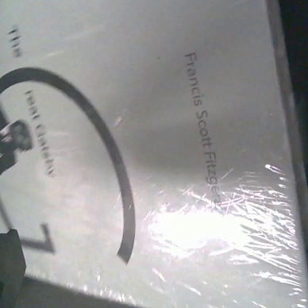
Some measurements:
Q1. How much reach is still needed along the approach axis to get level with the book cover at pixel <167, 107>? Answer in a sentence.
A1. Counting only the direction the gripper points, the book cover at pixel <167, 107> is ahead of the jaw tips by 2.7 cm.

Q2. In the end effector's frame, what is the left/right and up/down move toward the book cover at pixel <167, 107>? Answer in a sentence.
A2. To aim the arm at the book cover at pixel <167, 107>, jog it 0.1 cm right and 3.6 cm up.

